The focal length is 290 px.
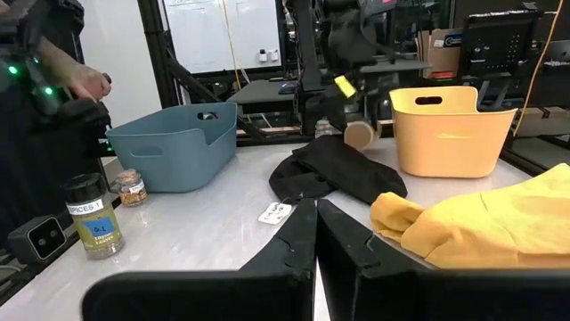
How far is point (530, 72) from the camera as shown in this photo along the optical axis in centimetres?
222.8

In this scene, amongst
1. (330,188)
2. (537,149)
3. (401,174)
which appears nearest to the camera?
(330,188)

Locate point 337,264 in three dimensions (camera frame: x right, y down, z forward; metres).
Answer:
(0.013, 0.026, 0.074)

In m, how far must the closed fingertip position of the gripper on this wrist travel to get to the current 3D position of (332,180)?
0.35

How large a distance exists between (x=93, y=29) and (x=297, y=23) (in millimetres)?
2890

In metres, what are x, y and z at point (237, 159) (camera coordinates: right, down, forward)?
(-0.120, -0.006, 0.689)

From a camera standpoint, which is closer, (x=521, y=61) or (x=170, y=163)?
(x=170, y=163)

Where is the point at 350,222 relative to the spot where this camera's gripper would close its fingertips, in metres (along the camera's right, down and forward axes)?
(0.007, -0.001, -0.026)

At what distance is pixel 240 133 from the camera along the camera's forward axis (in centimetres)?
82.3

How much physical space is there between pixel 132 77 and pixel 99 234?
310.6cm

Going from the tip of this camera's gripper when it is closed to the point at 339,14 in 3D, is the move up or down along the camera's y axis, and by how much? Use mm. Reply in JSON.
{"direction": "up", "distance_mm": 265}

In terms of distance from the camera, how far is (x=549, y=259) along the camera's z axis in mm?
251

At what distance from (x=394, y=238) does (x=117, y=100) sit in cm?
332.2

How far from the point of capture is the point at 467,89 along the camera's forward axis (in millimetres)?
647

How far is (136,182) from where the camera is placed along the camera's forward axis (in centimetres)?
49.4

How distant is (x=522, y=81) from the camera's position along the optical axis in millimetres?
2316

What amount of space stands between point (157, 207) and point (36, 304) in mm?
204

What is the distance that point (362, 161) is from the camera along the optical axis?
50.5 cm

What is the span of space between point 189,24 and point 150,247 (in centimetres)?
332.1

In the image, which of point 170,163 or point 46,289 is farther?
point 170,163

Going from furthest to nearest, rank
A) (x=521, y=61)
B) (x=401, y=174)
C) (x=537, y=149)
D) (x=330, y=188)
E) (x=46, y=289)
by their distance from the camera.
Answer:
(x=537, y=149)
(x=521, y=61)
(x=401, y=174)
(x=330, y=188)
(x=46, y=289)

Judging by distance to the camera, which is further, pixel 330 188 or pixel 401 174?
pixel 401 174

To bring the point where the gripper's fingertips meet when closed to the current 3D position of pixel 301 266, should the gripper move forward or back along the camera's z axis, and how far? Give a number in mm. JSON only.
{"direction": "back", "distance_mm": 49}

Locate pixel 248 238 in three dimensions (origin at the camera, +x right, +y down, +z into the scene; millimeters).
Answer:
(-53, 102, 388)

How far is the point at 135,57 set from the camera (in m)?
2.94

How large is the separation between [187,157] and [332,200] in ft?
0.81

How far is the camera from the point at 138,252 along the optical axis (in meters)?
0.38
